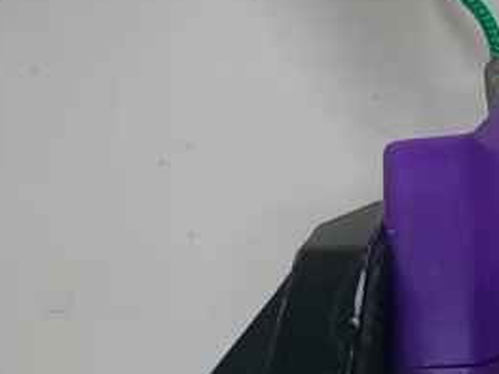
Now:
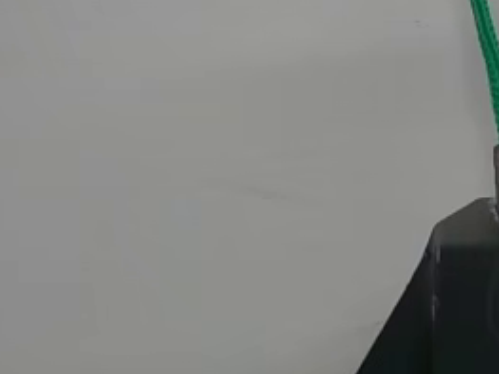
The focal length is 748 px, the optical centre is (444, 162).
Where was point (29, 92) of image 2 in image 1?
[83, 355]
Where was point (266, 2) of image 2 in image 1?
hidden
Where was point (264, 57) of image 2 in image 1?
hidden
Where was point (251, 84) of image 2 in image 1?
hidden
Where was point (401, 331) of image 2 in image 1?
on the gripper
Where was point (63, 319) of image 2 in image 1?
out of view
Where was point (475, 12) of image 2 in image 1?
out of view
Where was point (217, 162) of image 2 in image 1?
out of view
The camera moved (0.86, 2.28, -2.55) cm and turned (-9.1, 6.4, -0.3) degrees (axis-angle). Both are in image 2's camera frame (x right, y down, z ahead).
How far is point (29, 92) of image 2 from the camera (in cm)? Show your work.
Same point in image 1: (83, 355)
Lens distortion: small
With the camera's turn undone = (83, 355) rotated by (9.1, -6.4, 0.3) degrees = (-15, 238)
Parallax in y = 238 - 92 = 146 px
Pixels from centre = 238 - 162 = 76 px
Depth = (focal length · move down - pixels from centre · move ahead) / parallax = (748 · 2.28 - 76 · (-2.55)) / 146 = (1705.44 - (-193.8)) / 146 = 1899.24 / 146 = 13.0 cm
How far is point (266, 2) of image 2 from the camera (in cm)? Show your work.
Same point in image 1: hidden, so can't triangulate
Depth by eye ≈ 13.1 cm
